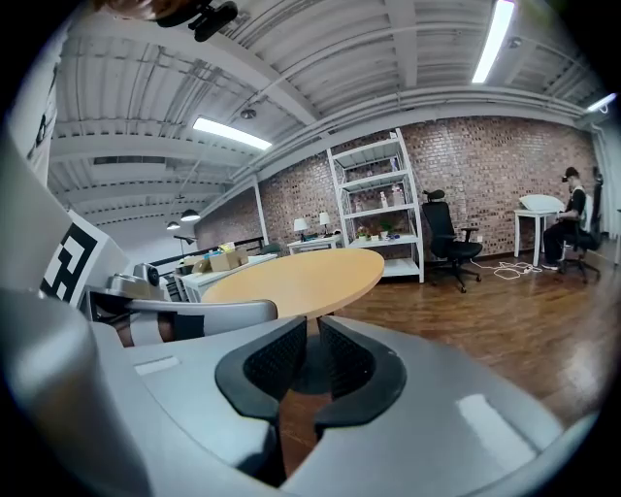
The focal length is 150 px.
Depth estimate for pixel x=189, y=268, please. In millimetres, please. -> 1287 millimetres.
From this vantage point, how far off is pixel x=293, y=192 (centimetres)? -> 295.3 centimetres.
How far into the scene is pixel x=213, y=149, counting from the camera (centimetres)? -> 224.4 centimetres.
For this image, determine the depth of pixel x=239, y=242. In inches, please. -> 114.3 inches.
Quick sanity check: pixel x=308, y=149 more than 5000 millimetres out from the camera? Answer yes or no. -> No.
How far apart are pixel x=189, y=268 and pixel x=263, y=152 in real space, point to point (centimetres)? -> 238.4 centimetres.
